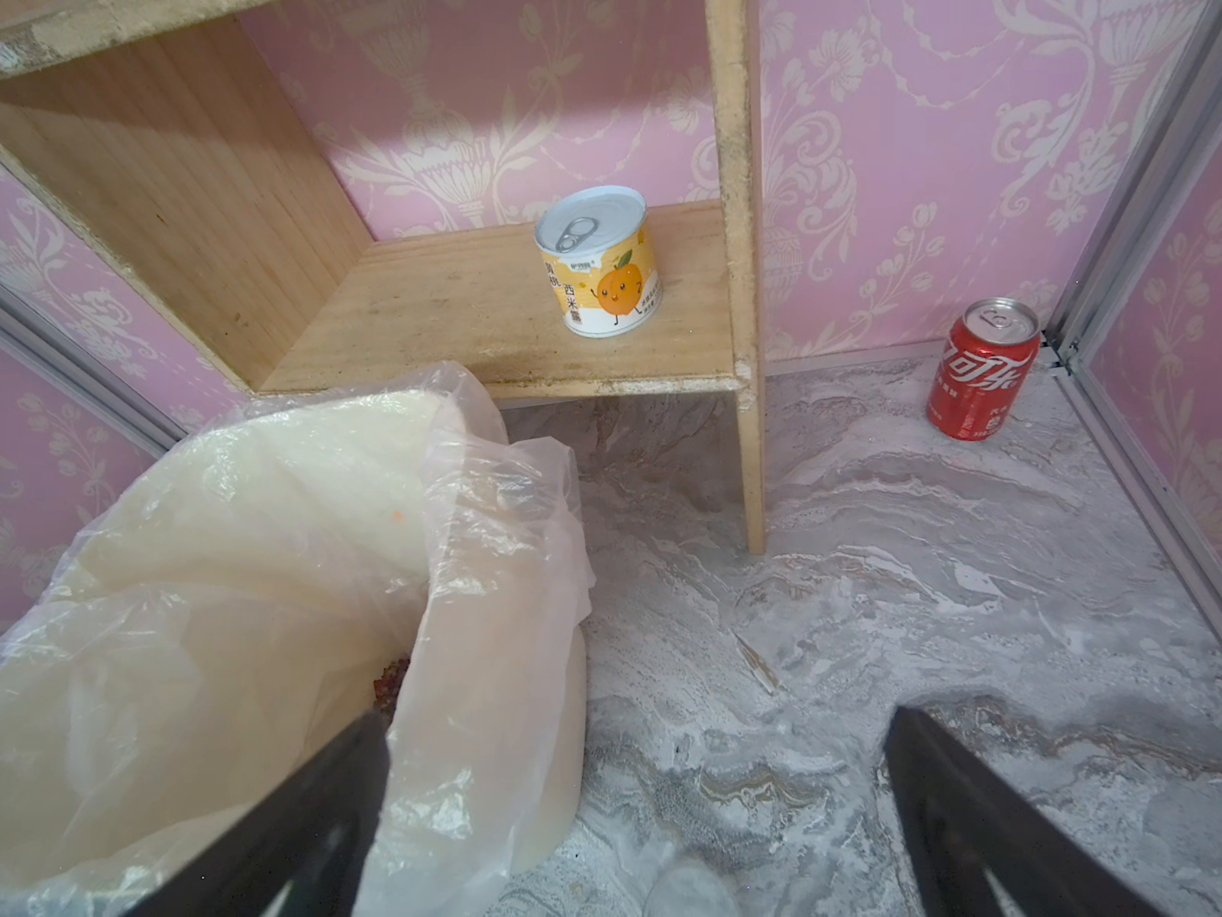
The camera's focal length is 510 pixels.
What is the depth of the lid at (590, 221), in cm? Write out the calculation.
Actual size ≈ 7.3 cm
Edges: (540, 247), (642, 196)
Size in the image = sqrt((642 - 540)^2 + (247 - 196)^2) = 114 px
Distance = focal length * actual size / size in the image = 510 * 7.3 / 114 = 32.7 cm
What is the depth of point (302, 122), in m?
0.447
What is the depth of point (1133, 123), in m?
0.431
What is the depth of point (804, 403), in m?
0.563
